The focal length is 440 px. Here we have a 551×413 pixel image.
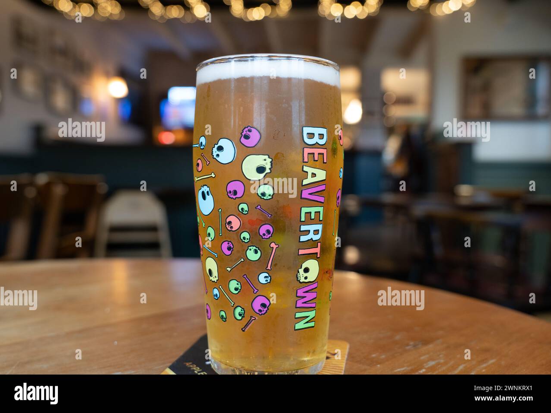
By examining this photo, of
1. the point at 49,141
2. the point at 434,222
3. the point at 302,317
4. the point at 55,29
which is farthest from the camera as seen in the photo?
the point at 55,29

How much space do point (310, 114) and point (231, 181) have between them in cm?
10

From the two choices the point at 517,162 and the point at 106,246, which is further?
the point at 517,162

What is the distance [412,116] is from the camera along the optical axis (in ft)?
41.1

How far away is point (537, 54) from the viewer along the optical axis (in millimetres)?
6432

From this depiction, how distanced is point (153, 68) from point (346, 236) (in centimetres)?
875

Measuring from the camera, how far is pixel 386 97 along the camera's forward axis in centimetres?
1192

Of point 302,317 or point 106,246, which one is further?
point 106,246

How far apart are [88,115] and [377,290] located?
7.50 metres

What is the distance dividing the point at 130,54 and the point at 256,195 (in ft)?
33.3

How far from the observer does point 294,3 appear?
22.1ft

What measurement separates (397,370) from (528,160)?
7150mm

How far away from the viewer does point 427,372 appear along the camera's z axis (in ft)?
1.32

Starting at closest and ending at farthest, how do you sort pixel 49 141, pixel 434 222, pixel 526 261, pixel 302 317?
pixel 302 317, pixel 434 222, pixel 526 261, pixel 49 141

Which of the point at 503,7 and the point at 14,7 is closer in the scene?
the point at 14,7

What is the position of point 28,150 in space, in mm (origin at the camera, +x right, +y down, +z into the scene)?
(-3078, -703, 5431)

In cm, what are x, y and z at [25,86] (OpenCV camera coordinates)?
(-307, -147, 534)

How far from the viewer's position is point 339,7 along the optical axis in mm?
6309

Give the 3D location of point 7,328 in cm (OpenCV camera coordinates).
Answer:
(-33, 15, 53)

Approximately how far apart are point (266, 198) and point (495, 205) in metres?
2.99

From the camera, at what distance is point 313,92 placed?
0.42 meters

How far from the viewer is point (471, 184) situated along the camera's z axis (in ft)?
18.7

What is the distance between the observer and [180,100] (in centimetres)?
1034
